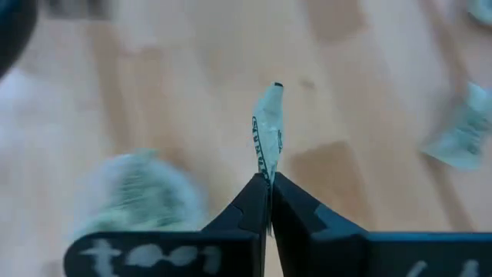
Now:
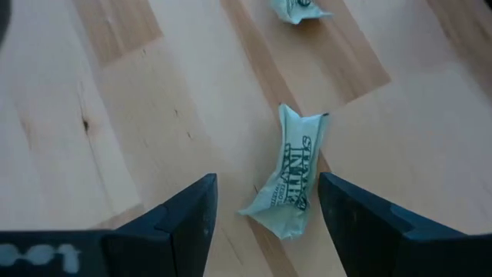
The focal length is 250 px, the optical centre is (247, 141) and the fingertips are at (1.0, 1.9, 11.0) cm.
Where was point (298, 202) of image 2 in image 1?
[471, 148]
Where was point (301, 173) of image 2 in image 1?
[480, 129]
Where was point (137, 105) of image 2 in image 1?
[347, 74]
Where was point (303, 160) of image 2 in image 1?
[484, 120]
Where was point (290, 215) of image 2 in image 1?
[466, 156]
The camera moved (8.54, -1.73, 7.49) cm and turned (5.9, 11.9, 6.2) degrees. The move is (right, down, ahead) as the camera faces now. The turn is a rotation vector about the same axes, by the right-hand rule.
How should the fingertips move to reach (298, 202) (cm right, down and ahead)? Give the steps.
Same point in image 1: (471, 148)
Lens distortion: small
Corrected for the turn = (471, 148) rotated by (-5.9, -11.9, -6.2) degrees = (392, 153)
Parallax in x = 392 - 298 = 94 px
Pixels from centre = 392 - 247 = 145 px
Depth = (focal length * move right - pixels from centre * move ahead) / parallax = (250 * 8.54 - 145 * 7.49) / 94 = (2135 - 1086.05) / 94 = 1048.95 / 94 = 11.2 cm
Right of the camera = (x - centre x) * depth / focal length = (298 - 247) * 11.2 / 250 = 2.3 cm
Down from the camera = (y - centre y) * depth / focal length = (202 - 141) * 11.2 / 250 = 2.7 cm
Offset = (right, down, depth) - fingertips = (2.3, 2.7, 11.2) - (1.0, 1.9, 11.0) = (1.3, 0.8, 0.2) cm
Is that point where the fingertips would close? yes
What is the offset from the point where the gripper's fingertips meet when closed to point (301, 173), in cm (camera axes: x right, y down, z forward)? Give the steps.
Same point in image 1: (480, 129)
Lens distortion: small
Corrected for the turn = (480, 129) rotated by (-5.9, -11.9, -6.2) degrees = (396, 136)
Parallax in x = 396 - 301 = 95 px
Pixels from centre = 396 - 247 = 149 px
Depth = (focal length * move right - pixels from centre * move ahead) / parallax = (250 * 8.54 - 149 * 7.49) / 95 = (2135 - 1116.01) / 95 = 1018.99 / 95 = 10.7 cm
Right of the camera = (x - centre x) * depth / focal length = (301 - 247) * 10.7 / 250 = 2.3 cm
Down from the camera = (y - centre y) * depth / focal length = (173 - 141) * 10.7 / 250 = 1.4 cm
Offset = (right, down, depth) - fingertips = (2.3, 1.4, 10.7) - (1.0, 1.9, 11.0) = (1.3, -0.5, -0.3) cm
Is that point where the fingertips would close? yes
